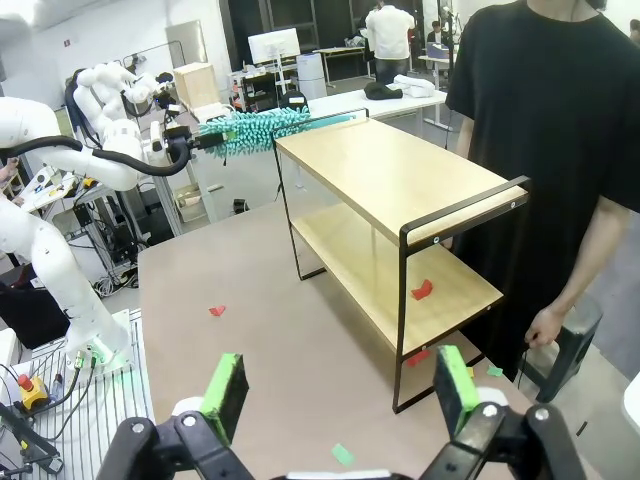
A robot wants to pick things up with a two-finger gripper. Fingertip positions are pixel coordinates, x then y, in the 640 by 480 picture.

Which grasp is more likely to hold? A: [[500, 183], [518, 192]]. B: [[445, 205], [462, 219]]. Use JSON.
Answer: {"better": "B", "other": "off_balance"}

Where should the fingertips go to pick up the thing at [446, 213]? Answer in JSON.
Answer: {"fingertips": [[462, 196], [485, 211]]}

